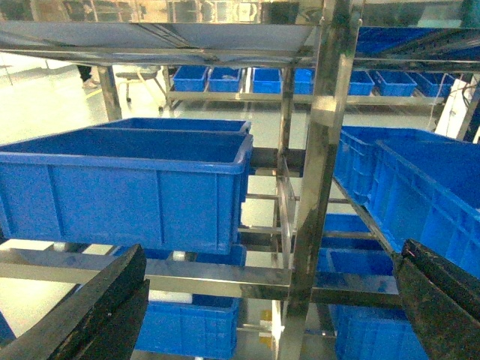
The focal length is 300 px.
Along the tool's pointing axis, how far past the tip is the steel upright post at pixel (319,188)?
Roughly 26.7 cm.
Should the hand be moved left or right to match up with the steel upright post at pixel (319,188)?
Right, as far as I can tell.
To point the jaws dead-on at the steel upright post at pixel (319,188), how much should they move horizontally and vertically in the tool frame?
Shift 8.8 cm to the right and 13.4 cm down.
